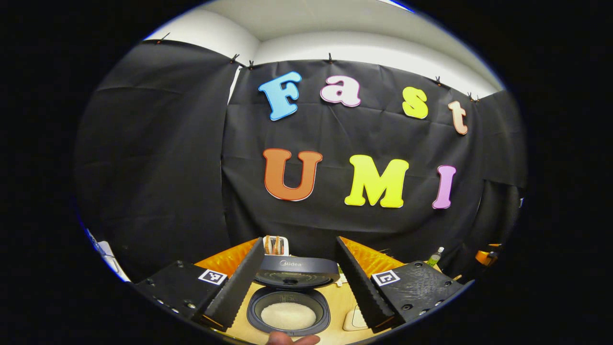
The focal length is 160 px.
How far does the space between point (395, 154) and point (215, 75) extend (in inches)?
45.06

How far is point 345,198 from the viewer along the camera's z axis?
28.78 inches

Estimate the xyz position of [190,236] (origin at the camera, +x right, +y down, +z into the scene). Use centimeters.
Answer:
(-63.4, 39.4, 59.8)

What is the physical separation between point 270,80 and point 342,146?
65.6cm

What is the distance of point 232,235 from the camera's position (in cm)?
82.8

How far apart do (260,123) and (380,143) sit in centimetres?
65.7

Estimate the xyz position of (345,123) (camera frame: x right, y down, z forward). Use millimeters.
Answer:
(207, -293, 726)

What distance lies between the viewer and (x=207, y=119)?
2.152ft

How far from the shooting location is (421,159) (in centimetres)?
66.6

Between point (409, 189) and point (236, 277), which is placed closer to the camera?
point (236, 277)

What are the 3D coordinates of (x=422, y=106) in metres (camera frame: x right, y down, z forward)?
(0.703, -0.464, 0.625)

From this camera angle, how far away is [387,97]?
667 millimetres

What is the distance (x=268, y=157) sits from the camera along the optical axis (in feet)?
2.537

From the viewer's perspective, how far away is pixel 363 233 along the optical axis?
0.707m

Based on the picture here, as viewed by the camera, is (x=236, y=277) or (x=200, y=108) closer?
(x=236, y=277)

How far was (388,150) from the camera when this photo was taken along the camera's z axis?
694 millimetres

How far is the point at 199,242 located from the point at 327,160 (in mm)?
900

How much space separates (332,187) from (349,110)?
0.459 meters

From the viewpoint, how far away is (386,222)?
0.695 meters

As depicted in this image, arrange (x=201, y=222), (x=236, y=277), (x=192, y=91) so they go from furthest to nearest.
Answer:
(x=201, y=222)
(x=192, y=91)
(x=236, y=277)

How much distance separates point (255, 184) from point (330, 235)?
503 mm

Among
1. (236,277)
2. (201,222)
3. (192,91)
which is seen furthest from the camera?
(201,222)

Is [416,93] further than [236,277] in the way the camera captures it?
Yes
